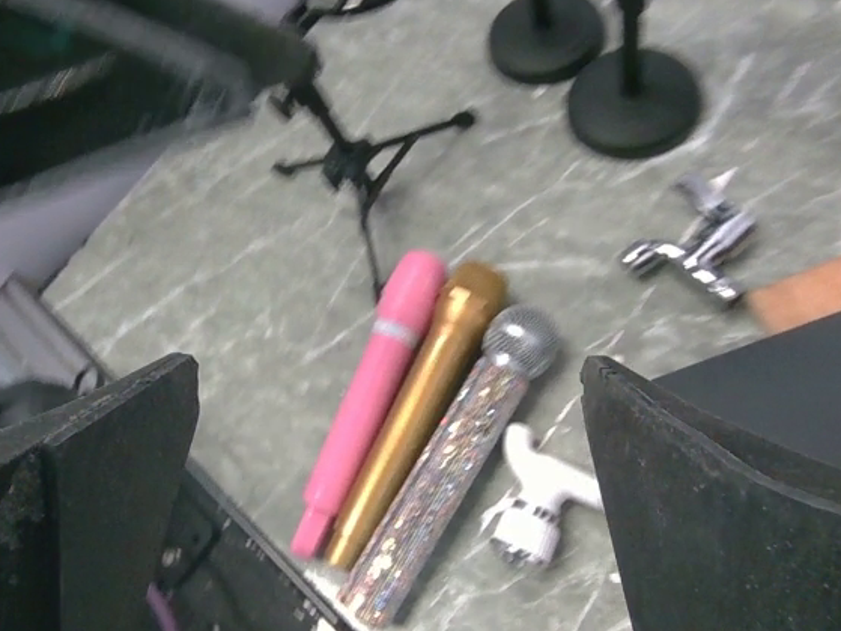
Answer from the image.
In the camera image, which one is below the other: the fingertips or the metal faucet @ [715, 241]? The fingertips appear below the metal faucet @ [715, 241] in the camera image.
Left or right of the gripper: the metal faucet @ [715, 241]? From what I can see, right.
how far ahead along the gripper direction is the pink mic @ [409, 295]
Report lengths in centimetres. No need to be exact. 23 cm from the fingertips.
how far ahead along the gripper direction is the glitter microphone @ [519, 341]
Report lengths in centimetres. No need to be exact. Still 17 cm.
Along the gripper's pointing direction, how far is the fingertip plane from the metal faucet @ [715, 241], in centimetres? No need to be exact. Roughly 23 cm ahead of the tips.
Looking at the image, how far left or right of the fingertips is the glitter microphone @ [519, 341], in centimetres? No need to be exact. 8 cm to the right or so.
